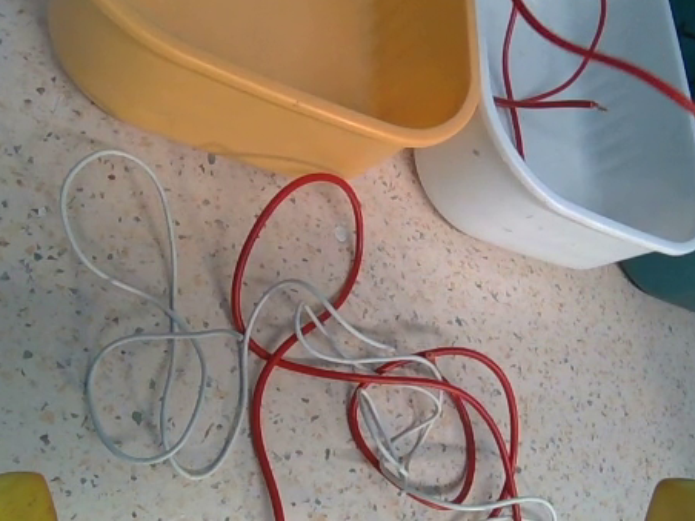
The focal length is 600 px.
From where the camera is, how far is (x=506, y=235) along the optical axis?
0.289 m

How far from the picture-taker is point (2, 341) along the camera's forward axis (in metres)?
0.178

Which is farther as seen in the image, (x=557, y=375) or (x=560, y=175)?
(x=560, y=175)

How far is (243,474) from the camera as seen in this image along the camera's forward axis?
20.4cm

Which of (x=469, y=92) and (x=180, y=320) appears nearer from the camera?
(x=180, y=320)

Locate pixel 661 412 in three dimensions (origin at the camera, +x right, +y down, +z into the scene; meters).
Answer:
(0.188, 0.091, 0.353)

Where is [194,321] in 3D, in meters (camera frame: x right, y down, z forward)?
(-0.055, 0.022, 0.213)

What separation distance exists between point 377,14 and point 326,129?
0.135 metres

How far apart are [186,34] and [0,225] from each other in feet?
0.366

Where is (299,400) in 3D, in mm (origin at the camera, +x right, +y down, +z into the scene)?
(-18, 53, 226)

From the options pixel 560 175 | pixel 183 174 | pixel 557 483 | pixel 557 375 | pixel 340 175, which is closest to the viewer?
pixel 183 174

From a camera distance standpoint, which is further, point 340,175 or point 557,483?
point 557,483

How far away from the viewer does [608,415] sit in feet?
1.064

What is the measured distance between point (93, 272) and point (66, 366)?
0.107ft

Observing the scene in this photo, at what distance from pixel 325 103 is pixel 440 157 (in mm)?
98

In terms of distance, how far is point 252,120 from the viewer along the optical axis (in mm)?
201

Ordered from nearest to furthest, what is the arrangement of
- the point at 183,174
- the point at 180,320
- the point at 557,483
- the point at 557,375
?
1. the point at 180,320
2. the point at 183,174
3. the point at 557,483
4. the point at 557,375

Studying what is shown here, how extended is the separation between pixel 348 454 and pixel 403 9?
208 millimetres

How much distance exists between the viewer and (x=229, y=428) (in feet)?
0.680

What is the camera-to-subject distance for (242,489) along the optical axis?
20.2cm

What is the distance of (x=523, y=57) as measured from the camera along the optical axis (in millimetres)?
385

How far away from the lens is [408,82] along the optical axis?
276 millimetres

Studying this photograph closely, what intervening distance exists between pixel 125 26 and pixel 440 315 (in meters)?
0.180
